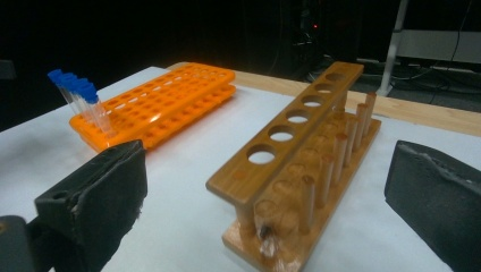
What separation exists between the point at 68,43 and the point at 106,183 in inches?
46.31

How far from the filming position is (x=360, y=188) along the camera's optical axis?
9.96 inches

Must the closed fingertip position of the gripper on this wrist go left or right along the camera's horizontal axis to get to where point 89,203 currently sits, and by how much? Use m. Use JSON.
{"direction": "left", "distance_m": 0.045}

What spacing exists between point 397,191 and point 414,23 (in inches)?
77.90

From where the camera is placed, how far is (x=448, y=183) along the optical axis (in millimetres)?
64

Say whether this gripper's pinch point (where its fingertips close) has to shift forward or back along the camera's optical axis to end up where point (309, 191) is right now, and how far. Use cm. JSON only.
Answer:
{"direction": "forward", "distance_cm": 6.2}

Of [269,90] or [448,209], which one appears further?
[269,90]

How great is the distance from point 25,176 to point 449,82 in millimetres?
2121

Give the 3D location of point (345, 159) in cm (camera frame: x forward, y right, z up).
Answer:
(24.9, 10.7, -2.4)

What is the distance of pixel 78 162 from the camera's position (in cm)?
35.3

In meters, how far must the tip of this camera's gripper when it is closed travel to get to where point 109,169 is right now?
0.063

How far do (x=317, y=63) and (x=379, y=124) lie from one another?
1.870 metres

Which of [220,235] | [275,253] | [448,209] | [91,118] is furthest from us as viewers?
[91,118]

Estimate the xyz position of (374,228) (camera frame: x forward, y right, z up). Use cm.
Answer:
(21.5, 11.9, -8.2)

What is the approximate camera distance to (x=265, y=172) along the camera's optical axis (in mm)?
170

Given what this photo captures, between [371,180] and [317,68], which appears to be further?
[317,68]

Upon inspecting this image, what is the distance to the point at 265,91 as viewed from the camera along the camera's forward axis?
0.502 meters

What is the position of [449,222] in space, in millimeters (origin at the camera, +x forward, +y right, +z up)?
(64, 55, -23)

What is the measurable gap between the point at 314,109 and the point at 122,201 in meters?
0.192

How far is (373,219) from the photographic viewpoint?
223mm

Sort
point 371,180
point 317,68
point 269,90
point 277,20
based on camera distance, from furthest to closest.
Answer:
point 317,68 → point 277,20 → point 269,90 → point 371,180

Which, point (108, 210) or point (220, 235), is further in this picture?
point (220, 235)

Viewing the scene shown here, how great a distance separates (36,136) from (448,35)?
172.2 cm

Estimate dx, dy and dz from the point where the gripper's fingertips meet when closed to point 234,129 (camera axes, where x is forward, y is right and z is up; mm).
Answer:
(256, -17, 15)

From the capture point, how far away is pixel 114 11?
111.5 centimetres

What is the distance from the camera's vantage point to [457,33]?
1.226m

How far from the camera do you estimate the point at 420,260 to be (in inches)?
7.43
